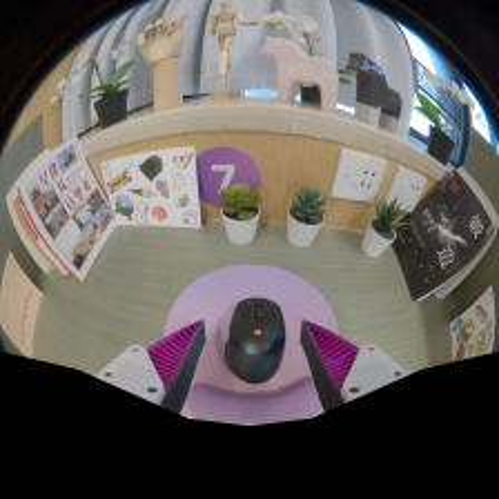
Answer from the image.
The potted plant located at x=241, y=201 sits 28.1cm from the camera.
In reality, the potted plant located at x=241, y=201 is 5.5cm wide.
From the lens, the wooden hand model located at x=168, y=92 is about 23.0cm away.
